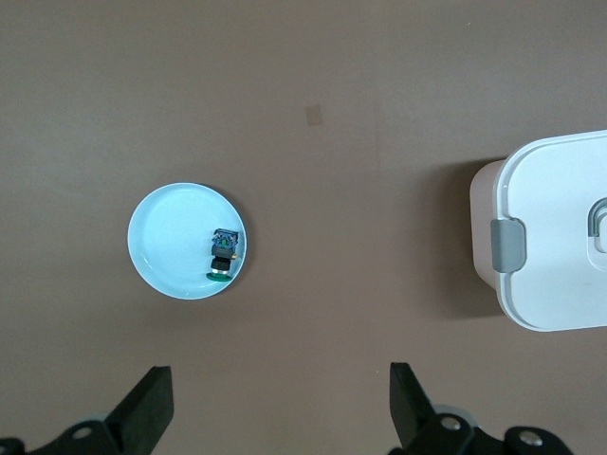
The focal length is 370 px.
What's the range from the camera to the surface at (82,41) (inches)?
21.3

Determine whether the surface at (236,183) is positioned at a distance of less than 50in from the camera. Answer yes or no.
yes

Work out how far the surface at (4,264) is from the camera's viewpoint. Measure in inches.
23.3

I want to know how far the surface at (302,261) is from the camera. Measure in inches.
23.3

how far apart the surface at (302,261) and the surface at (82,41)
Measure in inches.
18.4

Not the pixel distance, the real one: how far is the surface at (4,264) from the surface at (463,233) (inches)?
29.2

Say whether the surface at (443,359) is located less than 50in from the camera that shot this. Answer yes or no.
yes

